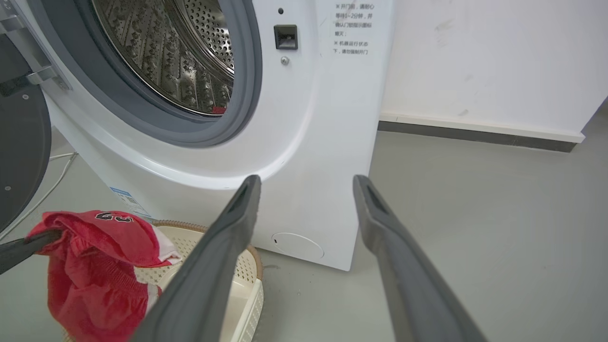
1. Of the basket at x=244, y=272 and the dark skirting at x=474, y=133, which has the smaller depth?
The basket
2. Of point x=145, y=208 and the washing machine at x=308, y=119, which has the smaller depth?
The washing machine at x=308, y=119
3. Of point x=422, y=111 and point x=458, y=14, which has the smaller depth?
Point x=458, y=14
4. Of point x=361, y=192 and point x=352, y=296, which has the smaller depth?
Point x=361, y=192
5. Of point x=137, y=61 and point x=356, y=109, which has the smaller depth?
Point x=356, y=109
